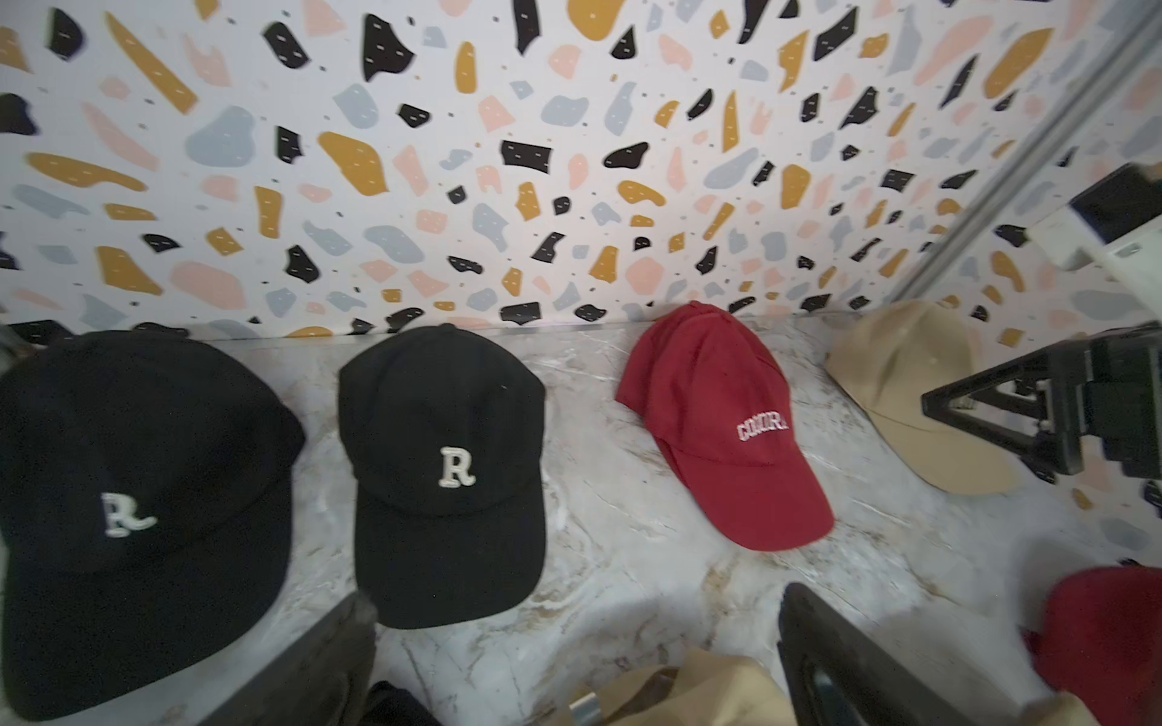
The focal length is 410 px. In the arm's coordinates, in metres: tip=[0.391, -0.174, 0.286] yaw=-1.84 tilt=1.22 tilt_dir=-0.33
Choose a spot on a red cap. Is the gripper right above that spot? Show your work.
Red cap: pixel (704, 384)
Going straight down, the gripper lands at: (510, 720)
Gap right in the image ≈ 0.166 m
Gap up in the image ≈ 0.251 m
Image right, in the arm's axes = (cos(yaw), sin(yaw)) = (cos(-1.84), sin(-1.84)) = (-0.266, -0.964)
Image up, in the arm's axes = (-sin(yaw), cos(yaw)) = (0.964, -0.266)
Move = gap right · image right + gap up · image up = 0.166 · (-0.266, -0.964) + 0.251 · (0.964, -0.266) = (0.198, -0.227) m
New position = tip + move = (0.391, -0.174) + (0.198, -0.227) = (0.589, -0.401) m
Length of the move = √(0.198² + (-0.227)²) = 0.301 m
Lined up (within 0.02 m)? 0.301 ≥ 0.02, so no
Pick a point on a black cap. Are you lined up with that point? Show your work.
Black cap: pixel (442, 402)
Going straight down, the gripper lands at: (510, 720)
Gap right in the image ≈ -0.081 m
Gap up in the image ≈ 0.186 m
Image right, in the arm's axes = (cos(yaw), sin(yaw)) = (cos(-1.84), sin(-1.84)) = (-0.266, -0.964)
Image up, in the arm's axes = (-sin(yaw), cos(yaw)) = (0.964, -0.266)
Move = gap right · image right + gap up · image up = -0.081 · (-0.266, -0.964) + 0.186 · (0.964, -0.266) = (0.201, 0.029) m
New position = tip + move = (0.391, -0.174) + (0.201, 0.029) = (0.592, -0.145) m
Length of the move = √(0.201² + 0.029²) = 0.203 m
Lined up (within 0.02 m)? 0.203 ≥ 0.02, so no
